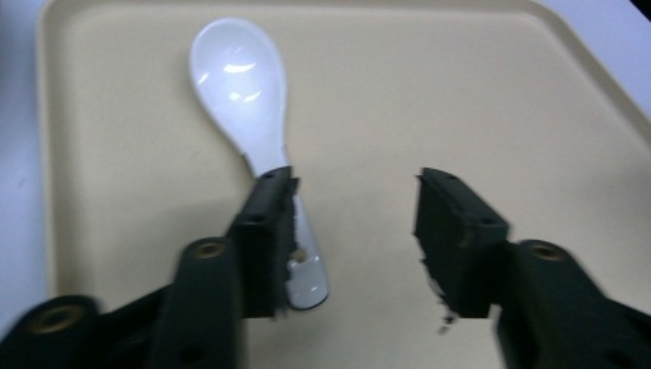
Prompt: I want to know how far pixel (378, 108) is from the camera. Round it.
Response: 20 centimeters.

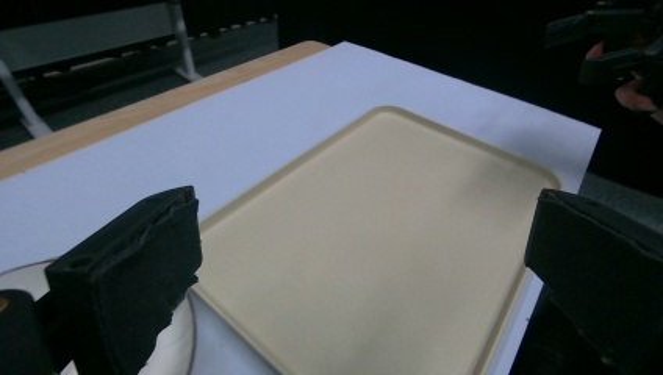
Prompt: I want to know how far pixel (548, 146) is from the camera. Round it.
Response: 48 centimeters.

